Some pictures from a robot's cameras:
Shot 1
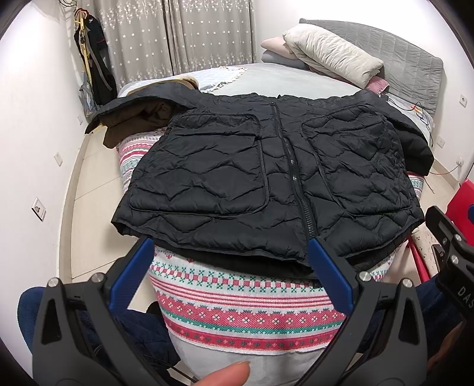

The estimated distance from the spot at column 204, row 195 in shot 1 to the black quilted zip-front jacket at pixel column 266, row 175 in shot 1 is 10.6 cm.
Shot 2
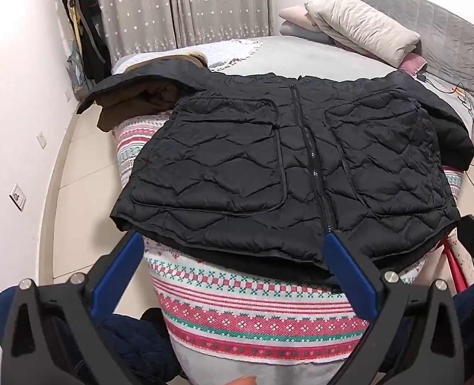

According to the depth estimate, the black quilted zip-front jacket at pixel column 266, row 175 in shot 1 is 28.7 cm from the camera.
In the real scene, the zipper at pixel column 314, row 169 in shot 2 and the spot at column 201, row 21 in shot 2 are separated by 269.2 cm, point to point.
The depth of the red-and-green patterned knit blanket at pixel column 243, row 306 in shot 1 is 16.4 cm.
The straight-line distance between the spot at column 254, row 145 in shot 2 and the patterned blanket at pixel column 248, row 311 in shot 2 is 24.5 cm.
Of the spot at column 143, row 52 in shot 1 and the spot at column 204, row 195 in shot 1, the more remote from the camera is the spot at column 143, row 52 in shot 1.
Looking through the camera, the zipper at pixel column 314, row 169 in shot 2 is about 30.4 cm away.
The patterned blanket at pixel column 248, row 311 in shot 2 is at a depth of 18.6 cm.
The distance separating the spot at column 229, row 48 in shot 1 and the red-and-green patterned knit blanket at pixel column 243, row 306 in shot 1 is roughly 321.2 cm.
